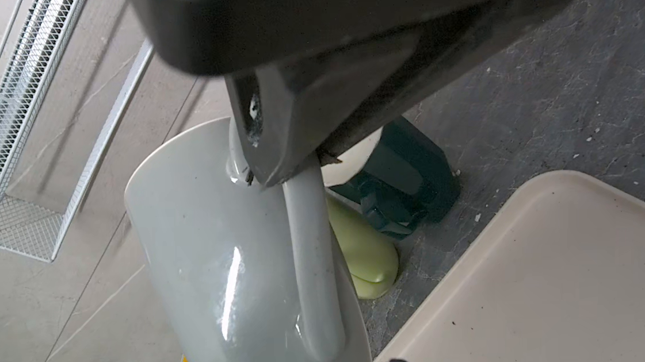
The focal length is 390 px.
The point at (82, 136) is 0.317 m above the table.
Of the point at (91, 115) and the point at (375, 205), the point at (91, 115) is higher.
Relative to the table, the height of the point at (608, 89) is 0.000 m.
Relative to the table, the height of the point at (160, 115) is 0.235 m.
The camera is 0.281 m above the table.
